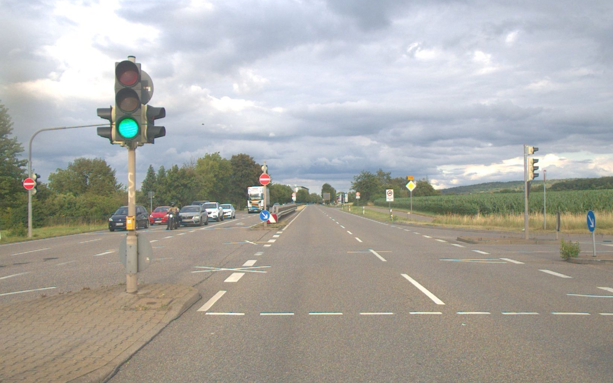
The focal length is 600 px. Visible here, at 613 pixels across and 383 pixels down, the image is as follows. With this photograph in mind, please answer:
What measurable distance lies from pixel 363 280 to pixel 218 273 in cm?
323

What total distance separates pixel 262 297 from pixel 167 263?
6.54 m

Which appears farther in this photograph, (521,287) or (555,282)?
(555,282)

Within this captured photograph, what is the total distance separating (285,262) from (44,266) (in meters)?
6.40

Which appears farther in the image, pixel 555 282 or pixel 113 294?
pixel 555 282

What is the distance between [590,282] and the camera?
11.9 metres

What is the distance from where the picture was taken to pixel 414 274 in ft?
42.2

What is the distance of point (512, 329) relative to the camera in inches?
286

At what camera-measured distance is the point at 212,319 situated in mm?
7893

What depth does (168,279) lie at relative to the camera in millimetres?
12095

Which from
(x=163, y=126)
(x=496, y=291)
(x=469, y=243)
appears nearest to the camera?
(x=163, y=126)

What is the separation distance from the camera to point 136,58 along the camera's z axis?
938 centimetres

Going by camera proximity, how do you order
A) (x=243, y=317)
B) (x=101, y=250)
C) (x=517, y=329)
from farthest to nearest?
(x=101, y=250) → (x=243, y=317) → (x=517, y=329)

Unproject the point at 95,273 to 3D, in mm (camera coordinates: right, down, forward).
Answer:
(-4718, 1752, 13515)

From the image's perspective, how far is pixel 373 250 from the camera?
19.4 m

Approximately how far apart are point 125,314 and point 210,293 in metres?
2.44

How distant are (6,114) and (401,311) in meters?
36.2

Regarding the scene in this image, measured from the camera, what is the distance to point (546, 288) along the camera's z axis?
1093 centimetres

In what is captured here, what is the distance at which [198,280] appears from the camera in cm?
1188

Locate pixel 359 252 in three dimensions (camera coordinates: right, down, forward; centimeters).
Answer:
(165, 181, 1856)

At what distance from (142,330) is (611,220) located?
30.9 m

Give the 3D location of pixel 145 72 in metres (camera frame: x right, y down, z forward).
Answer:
(-2.53, -1.78, 9.47)

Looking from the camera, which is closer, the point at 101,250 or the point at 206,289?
the point at 206,289
